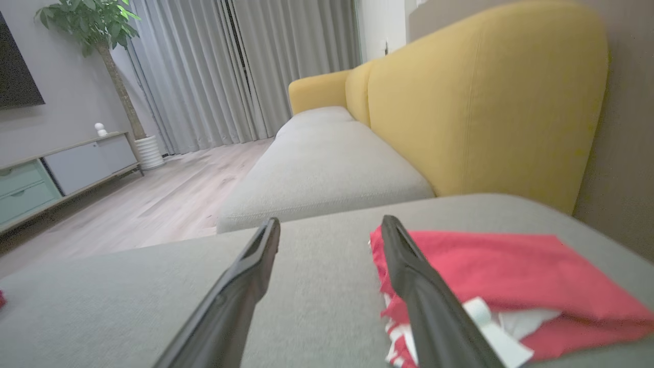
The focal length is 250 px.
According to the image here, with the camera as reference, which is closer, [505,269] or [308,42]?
[505,269]

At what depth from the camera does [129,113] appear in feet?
9.271

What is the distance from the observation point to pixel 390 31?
1.870 metres

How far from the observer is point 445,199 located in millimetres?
456

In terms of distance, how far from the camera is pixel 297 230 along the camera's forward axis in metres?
0.413

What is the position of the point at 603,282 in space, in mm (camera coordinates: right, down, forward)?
(243, 69, 209)

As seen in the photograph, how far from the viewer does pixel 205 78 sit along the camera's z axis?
3296 millimetres

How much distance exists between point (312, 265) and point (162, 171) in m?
3.078

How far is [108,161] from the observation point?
2272 millimetres

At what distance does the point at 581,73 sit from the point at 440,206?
381 mm

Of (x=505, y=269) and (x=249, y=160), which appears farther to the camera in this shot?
(x=249, y=160)

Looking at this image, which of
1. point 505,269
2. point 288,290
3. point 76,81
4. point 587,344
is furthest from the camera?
point 76,81

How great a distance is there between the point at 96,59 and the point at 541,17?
153.75 inches

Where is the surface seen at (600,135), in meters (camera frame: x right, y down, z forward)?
(0.572, -0.145, 0.498)

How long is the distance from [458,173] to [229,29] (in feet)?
11.953

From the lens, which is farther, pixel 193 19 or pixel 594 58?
pixel 193 19

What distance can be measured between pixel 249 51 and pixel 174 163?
5.661 ft

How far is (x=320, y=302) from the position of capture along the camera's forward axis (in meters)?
0.256

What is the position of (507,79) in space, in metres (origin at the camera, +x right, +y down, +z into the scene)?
(0.332, -0.229, 0.452)

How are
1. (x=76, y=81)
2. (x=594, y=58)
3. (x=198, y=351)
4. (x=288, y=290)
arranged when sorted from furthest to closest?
(x=76, y=81) → (x=594, y=58) → (x=288, y=290) → (x=198, y=351)

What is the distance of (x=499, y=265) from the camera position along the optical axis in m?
0.234

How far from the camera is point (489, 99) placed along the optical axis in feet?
1.545

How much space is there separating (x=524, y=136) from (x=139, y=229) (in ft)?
5.916
